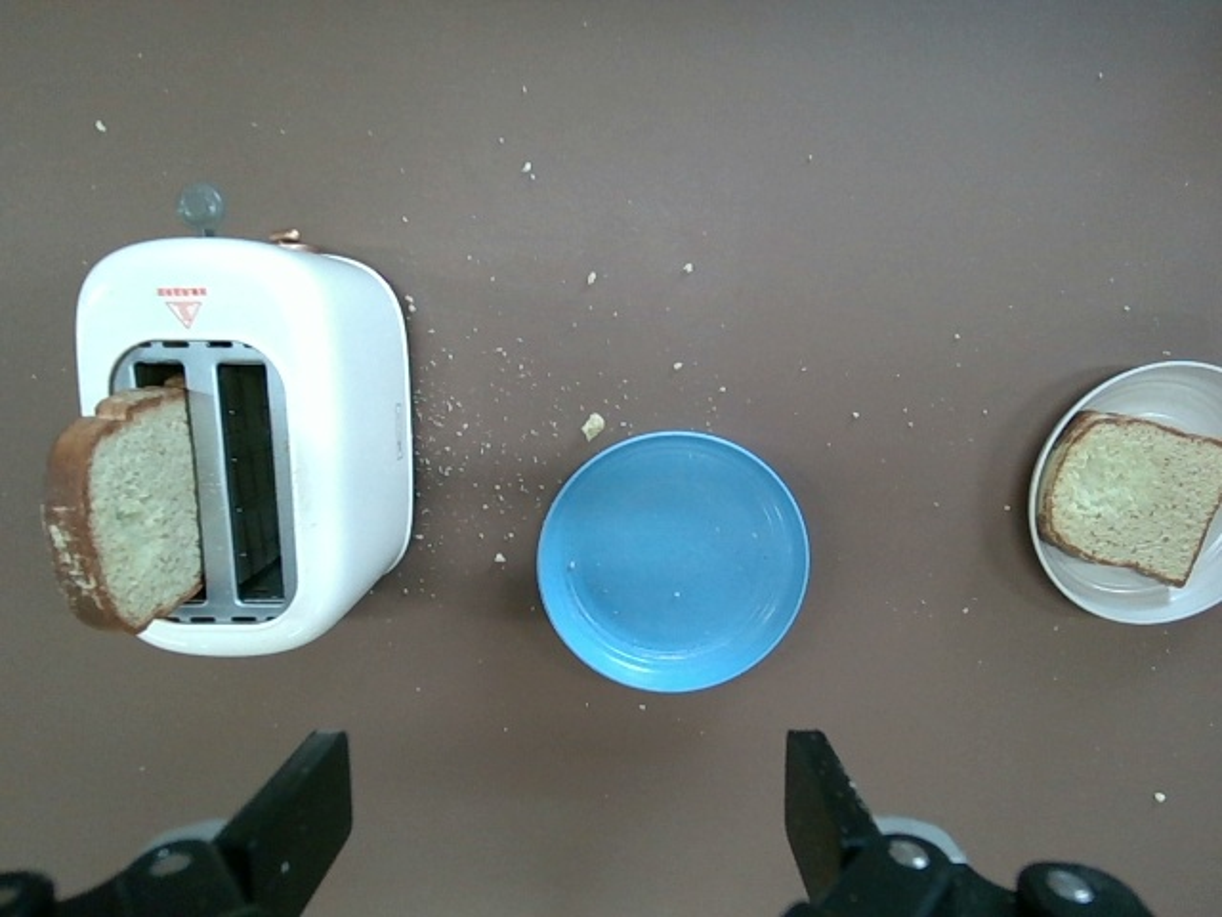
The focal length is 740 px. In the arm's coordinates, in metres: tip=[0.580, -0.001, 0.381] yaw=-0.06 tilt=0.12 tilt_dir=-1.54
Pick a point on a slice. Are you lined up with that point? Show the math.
Slice: at (121, 511)
Going straight down, the gripper lands at: (596, 442)
Gap right in the picture: about -0.207 m
Gap up in the picture: about 0.014 m, ignoring height (the point only appears below the landing spot because of the viewpoint)
Picture right, in the arm's axes = (cos(yaw), sin(yaw)) = (cos(-0.06), sin(-0.06)) = (0.998, -0.060)
Picture up, in the arm's axes = (-sin(yaw), cos(yaw)) = (0.060, 0.998)
Move = gap right * picture right + gap up * picture up = -0.207 * (0.998, -0.060) + 0.014 * (0.060, 0.998) = (-0.206, 0.026) m
Target = tip + move = (0.580, -0.001) + (-0.206, 0.026) = (0.374, 0.025) m
Distance to move = sqrt((-0.206)^2 + 0.026^2) = 0.208 m
Lined up (within 0.02 m)? 0.208 >= 0.02, so no
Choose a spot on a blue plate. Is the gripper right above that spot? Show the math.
Blue plate: at (673, 545)
Going straight down, the gripper lands at: (596, 442)
Gap right in the picture: about 0.055 m
Gap up in the picture: about -0.078 m
Picture right, in the arm's axes = (cos(yaw), sin(yaw)) = (cos(-0.06), sin(-0.06)) = (0.998, -0.060)
Picture up, in the arm's axes = (-sin(yaw), cos(yaw)) = (0.060, 0.998)
Move = gap right * picture right + gap up * picture up = 0.055 * (0.998, -0.060) + (-0.078) * (0.060, 0.998) = (0.050, -0.081) m
Target = tip + move = (0.580, -0.001) + (0.050, -0.081) = (0.630, -0.082) m
Distance to move = sqrt(0.050^2 + (-0.081)^2) = 0.095 m
Lined up (within 0.02 m)? 0.095 >= 0.02, so no
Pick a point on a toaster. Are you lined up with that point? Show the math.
Toaster: at (281, 335)
Going straight down, the gripper lands at: (596, 442)
Gap right in the picture: about -0.151 m
Gap up in the picture: about 0.087 m
Picture right, in the arm's axes = (cos(yaw), sin(yaw)) = (cos(-0.06), sin(-0.06)) = (0.998, -0.060)
Picture up, in the arm's axes = (-sin(yaw), cos(yaw)) = (0.060, 0.998)
Move = gap right * picture right + gap up * picture up = -0.151 * (0.998, -0.060) + 0.087 * (0.060, 0.998) = (-0.145, 0.096) m
Target = tip + move = (0.580, -0.001) + (-0.145, 0.096) = (0.435, 0.095) m
Distance to move = sqrt((-0.145)^2 + 0.096^2) = 0.174 m
Lined up (within 0.02 m)? 0.174 >= 0.02, so no
